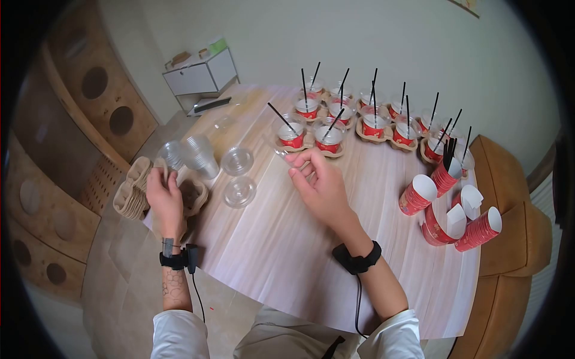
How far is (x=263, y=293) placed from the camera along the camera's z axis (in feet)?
1.21

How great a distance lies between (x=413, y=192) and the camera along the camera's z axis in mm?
352

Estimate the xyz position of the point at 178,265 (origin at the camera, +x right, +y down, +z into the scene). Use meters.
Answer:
(-0.232, 0.178, 0.315)

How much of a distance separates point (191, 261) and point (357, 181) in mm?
478

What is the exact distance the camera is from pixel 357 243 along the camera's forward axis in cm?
27.7

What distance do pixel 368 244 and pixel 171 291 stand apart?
409 millimetres

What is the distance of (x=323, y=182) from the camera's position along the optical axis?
10.87 inches

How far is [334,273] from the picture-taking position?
0.38 m

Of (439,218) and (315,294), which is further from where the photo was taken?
(439,218)

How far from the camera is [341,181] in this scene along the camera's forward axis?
286mm

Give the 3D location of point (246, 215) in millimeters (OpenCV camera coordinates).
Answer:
(-106, 89, 480)

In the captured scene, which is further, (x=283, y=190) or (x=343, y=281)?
(x=283, y=190)

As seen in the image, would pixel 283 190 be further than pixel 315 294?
Yes

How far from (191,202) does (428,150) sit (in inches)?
29.94

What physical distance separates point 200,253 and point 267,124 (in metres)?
0.48

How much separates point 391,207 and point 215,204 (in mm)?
494

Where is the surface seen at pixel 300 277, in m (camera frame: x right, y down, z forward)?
(0.031, 0.219, 0.380)

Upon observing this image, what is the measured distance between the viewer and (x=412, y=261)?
349mm

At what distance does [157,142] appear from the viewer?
6.506 ft

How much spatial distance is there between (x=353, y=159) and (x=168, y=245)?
535mm

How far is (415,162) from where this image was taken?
1.617ft
